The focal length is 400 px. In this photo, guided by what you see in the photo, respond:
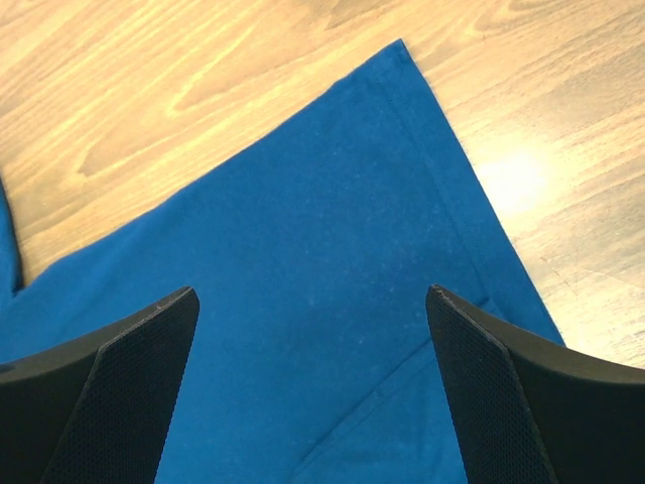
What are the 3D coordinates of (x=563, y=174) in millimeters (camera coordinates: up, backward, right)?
(41, -234, 142)

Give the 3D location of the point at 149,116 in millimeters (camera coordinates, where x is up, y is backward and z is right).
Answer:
(104, -319, -143)

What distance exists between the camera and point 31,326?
353mm

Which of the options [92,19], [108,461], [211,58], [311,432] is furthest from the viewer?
[92,19]

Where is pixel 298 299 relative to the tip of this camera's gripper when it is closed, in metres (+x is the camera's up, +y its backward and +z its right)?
(-0.020, -0.132, -0.013)

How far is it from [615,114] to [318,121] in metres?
0.180

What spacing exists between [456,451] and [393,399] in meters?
0.048

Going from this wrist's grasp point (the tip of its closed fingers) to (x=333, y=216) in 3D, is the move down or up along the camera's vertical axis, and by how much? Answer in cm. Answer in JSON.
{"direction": "up", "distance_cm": 3.9}

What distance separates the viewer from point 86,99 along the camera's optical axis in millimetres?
338

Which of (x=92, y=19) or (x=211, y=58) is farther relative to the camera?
(x=92, y=19)

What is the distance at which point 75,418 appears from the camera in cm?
7.8

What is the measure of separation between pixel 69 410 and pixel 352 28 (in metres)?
0.275

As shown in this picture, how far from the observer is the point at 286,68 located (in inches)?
11.21

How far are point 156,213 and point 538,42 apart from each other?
0.292m

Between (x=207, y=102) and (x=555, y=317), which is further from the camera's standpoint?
(x=207, y=102)

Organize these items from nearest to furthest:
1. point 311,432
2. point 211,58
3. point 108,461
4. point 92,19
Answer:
1. point 108,461
2. point 311,432
3. point 211,58
4. point 92,19

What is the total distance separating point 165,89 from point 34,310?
230mm

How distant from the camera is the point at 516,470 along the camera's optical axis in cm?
8.1

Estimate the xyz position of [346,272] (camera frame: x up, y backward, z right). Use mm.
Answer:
(-20, -271, 14)

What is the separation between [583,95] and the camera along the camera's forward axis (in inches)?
9.10

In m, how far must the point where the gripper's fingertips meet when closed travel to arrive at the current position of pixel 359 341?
0.131

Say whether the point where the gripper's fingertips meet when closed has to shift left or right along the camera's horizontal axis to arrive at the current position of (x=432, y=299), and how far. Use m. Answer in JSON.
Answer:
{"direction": "right", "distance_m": 0.045}

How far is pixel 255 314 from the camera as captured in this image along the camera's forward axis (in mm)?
290

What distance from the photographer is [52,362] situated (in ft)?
0.266

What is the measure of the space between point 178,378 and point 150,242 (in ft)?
0.696

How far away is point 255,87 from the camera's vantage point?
292mm

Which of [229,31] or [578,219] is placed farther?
[229,31]
